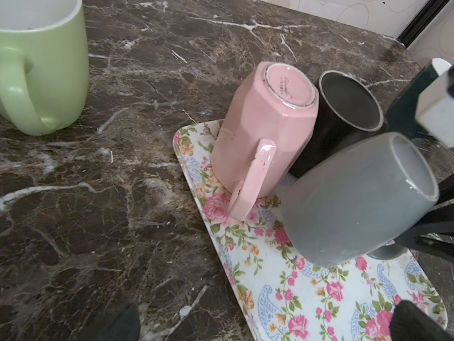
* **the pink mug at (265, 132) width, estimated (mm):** 70
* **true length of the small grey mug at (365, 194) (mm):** 114
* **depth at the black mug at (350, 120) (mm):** 249
